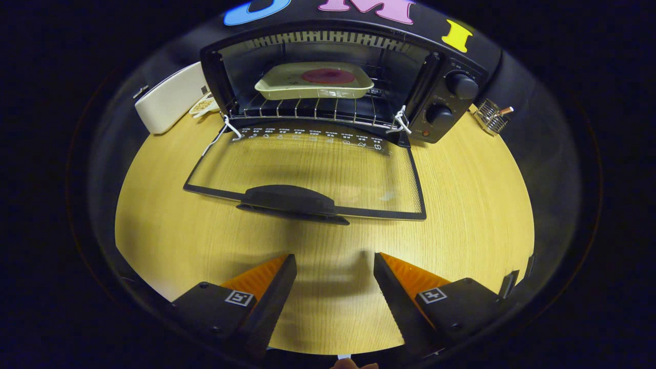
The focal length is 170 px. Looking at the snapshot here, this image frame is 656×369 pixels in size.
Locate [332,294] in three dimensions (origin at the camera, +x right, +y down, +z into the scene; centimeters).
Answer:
(0.0, 12.3, 14.4)

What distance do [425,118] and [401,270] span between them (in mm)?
208

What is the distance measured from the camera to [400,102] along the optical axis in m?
0.186

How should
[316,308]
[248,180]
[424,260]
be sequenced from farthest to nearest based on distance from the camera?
[248,180]
[424,260]
[316,308]

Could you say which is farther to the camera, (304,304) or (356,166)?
(356,166)

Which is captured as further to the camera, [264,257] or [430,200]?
[430,200]

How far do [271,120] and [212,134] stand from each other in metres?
0.137

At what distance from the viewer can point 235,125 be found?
186 millimetres

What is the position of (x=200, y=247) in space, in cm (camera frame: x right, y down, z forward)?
(-16.7, 8.1, 15.2)

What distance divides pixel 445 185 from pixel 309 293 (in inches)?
9.81

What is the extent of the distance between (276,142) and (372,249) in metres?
0.206

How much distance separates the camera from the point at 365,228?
181 millimetres

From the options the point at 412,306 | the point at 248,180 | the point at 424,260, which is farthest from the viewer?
the point at 248,180

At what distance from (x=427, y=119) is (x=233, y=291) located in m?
0.275

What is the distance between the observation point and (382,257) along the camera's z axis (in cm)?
13.5

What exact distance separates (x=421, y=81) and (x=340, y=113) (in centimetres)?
11.5

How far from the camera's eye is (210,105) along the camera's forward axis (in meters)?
0.239

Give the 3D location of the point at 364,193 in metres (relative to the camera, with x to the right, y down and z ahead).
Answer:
(0.039, 0.004, 0.200)

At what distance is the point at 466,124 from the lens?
0.313 meters

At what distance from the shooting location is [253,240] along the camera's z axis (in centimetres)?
16.5

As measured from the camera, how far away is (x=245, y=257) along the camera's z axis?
154 millimetres

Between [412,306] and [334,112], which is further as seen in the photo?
[334,112]

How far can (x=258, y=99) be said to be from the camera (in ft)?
0.682
